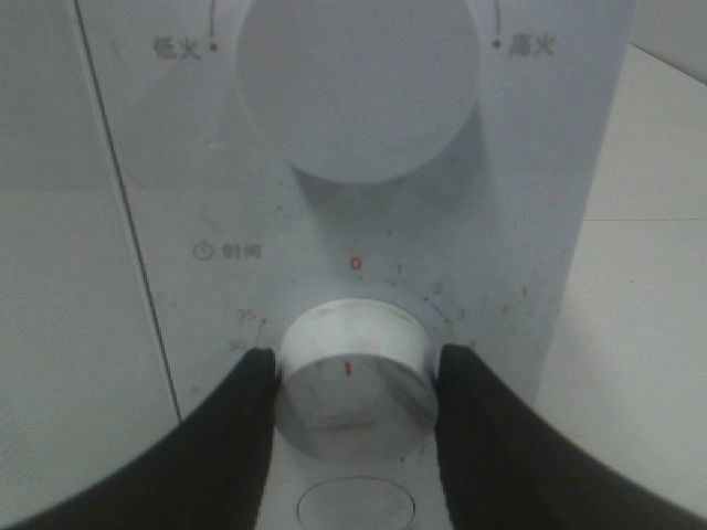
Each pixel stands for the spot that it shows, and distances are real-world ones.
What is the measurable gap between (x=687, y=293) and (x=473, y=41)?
1.098 ft

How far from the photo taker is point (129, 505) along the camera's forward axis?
0.208 feet

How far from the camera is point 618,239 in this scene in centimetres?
40.5

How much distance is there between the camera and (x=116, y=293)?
0.420 feet

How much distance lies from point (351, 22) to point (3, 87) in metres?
0.07

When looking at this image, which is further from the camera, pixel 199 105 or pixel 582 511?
pixel 199 105

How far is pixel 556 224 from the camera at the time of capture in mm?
117

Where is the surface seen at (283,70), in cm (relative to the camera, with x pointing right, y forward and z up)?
(-1.0, 8.4, 2.6)

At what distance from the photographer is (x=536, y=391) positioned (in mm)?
145

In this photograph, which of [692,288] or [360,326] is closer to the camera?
[360,326]

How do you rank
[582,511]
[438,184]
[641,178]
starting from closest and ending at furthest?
[582,511]
[438,184]
[641,178]

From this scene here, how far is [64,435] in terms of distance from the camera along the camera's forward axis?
6.08 inches

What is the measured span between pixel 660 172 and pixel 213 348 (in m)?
0.49

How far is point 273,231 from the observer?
118mm

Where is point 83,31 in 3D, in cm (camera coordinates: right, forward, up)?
(-4.7, 9.8, 3.7)

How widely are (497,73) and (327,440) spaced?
0.09 m

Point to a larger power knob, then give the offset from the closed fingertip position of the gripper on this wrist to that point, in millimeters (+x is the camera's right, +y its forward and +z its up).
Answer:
(359, 83), offset (1, -36, 56)

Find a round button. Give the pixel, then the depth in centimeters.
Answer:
[356,509], 16.9 centimeters

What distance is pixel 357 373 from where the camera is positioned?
115mm
